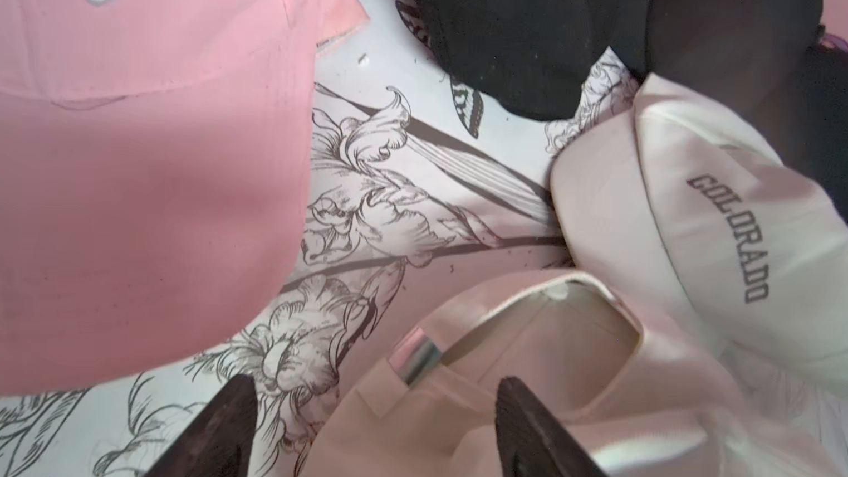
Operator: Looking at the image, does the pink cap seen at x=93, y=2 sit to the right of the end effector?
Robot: Nope
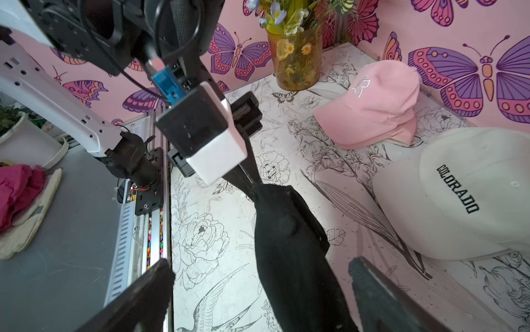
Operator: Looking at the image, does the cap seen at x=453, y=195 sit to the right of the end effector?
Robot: Yep
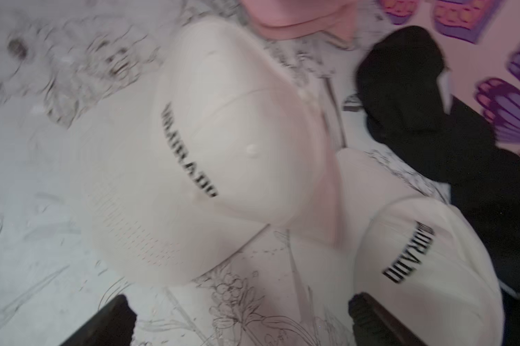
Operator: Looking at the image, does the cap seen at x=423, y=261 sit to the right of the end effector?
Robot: Yep
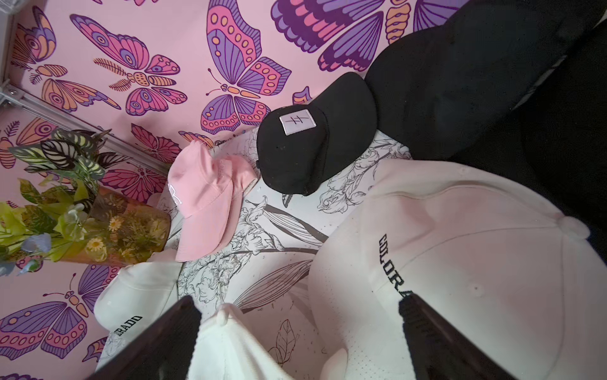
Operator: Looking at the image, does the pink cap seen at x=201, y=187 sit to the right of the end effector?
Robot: Nope
